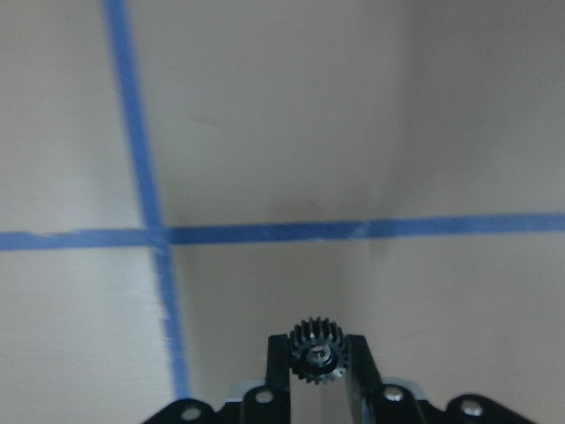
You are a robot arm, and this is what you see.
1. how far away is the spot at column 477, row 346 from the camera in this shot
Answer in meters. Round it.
0.23
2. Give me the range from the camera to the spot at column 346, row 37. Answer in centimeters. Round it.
18
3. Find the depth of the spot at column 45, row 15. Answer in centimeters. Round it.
18
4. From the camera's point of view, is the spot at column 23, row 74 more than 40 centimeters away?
no
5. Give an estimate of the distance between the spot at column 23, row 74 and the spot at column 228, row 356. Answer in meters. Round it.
0.17
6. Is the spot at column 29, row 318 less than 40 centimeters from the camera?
yes
